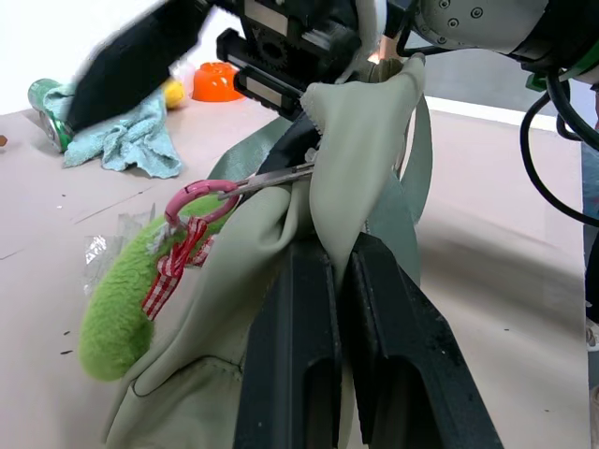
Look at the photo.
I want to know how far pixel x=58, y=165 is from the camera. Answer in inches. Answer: 17.3
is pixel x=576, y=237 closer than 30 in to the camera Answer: yes
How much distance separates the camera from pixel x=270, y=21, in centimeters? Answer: 13.7
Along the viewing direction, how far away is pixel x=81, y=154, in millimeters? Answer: 434
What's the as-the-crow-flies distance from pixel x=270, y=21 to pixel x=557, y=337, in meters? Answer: 0.254
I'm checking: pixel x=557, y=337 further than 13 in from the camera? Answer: no
